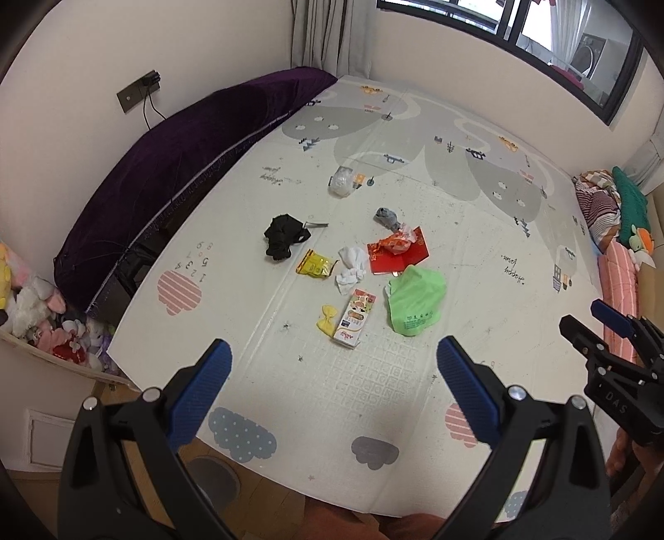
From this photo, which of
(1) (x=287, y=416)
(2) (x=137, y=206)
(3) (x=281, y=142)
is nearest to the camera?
(1) (x=287, y=416)

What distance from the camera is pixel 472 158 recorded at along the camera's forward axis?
858mm

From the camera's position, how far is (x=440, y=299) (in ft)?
1.737

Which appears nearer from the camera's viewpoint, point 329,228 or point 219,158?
point 329,228

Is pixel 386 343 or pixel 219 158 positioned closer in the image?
pixel 386 343

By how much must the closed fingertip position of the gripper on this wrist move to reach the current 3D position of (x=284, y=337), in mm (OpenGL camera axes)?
(-105, -112, -395)

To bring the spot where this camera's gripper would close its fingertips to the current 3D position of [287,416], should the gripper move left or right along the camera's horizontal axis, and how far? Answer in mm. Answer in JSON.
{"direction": "left", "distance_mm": 92}

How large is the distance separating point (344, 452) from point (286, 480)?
5.50 inches

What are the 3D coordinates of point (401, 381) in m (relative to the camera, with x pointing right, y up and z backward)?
(0.146, -0.240, -0.492)

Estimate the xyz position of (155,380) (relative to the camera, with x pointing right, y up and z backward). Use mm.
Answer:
(-422, -262, -451)

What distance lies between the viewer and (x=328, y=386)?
48.4 cm

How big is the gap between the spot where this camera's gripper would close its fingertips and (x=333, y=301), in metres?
0.440

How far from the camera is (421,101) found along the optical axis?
1.067 metres

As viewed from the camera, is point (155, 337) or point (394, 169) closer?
point (155, 337)

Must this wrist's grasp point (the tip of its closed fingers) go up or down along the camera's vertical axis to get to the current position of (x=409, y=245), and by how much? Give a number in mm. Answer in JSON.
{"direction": "up", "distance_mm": 92}

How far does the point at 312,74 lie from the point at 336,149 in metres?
0.625

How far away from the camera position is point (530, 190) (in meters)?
0.814

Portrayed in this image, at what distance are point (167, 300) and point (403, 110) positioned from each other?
1194 mm

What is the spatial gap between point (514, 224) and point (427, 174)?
355 millimetres

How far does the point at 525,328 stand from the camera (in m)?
0.547

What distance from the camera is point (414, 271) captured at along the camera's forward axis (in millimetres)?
555

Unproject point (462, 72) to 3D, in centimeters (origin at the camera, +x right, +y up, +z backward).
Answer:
(69.6, 106.0, -93.2)

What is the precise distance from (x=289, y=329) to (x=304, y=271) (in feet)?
0.448

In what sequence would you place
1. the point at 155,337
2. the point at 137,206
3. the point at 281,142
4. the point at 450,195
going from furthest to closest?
the point at 281,142, the point at 450,195, the point at 137,206, the point at 155,337

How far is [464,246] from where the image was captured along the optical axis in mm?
648

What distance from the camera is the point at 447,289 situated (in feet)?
1.945

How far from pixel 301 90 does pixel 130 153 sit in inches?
30.02
